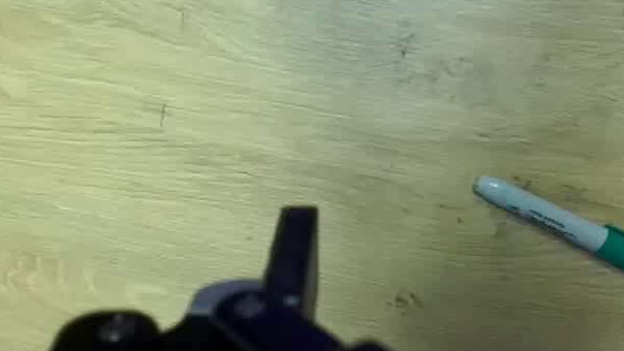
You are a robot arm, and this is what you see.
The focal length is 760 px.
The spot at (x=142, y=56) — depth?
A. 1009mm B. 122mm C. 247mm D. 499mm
D.
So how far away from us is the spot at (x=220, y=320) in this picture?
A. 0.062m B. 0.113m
B.
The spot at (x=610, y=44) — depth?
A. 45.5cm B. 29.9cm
A.
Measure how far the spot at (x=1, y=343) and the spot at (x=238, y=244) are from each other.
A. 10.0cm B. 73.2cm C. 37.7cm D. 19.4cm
D.
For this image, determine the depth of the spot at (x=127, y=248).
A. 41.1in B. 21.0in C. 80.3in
B.
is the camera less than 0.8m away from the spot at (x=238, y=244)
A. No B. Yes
B.
